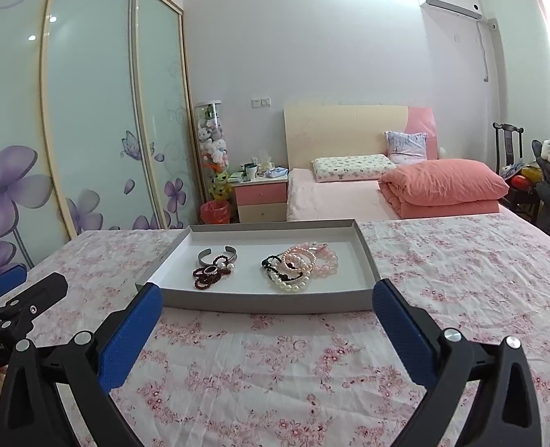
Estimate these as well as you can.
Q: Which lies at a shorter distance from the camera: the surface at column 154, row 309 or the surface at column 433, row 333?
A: Closer: the surface at column 433, row 333
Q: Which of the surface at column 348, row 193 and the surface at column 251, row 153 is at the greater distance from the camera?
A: The more distant is the surface at column 251, row 153.
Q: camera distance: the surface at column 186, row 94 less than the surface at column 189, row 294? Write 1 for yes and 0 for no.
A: 0
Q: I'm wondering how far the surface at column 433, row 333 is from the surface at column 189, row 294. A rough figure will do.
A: That's roughly 28 centimetres.
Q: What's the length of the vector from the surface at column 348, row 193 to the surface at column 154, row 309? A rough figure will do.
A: 161 centimetres or so.
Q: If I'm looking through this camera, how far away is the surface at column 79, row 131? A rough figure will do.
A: Roughly 91 centimetres from the viewpoint.
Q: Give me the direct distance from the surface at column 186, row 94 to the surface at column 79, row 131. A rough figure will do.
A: Just about 141 centimetres.
